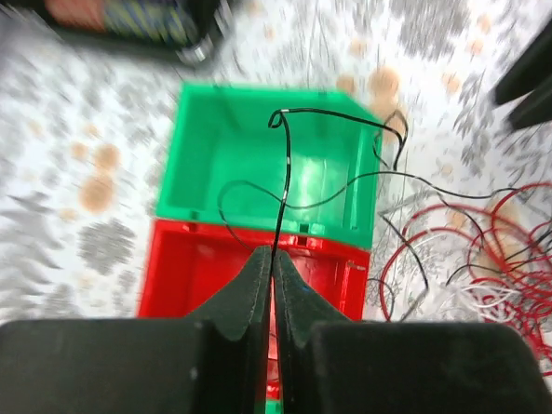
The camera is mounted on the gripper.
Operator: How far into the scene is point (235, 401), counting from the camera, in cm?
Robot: It's about 5.2 cm away.
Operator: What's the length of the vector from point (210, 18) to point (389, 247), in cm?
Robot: 29.5 cm or so.
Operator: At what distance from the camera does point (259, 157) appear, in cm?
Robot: About 37.7 cm from the camera.
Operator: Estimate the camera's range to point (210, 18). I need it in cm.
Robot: Looks like 38.0 cm.
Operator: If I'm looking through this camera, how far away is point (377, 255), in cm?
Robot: Maybe 34.4 cm.
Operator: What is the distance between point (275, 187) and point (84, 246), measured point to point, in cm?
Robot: Close to 21.4 cm.
